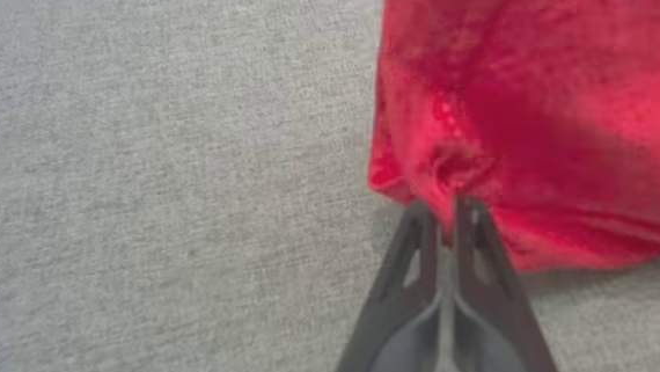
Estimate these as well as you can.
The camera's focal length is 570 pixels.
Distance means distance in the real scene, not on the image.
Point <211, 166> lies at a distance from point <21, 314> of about 5.4cm.
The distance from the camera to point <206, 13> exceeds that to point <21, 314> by 6.4cm.
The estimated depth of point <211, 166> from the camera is 15.7cm.
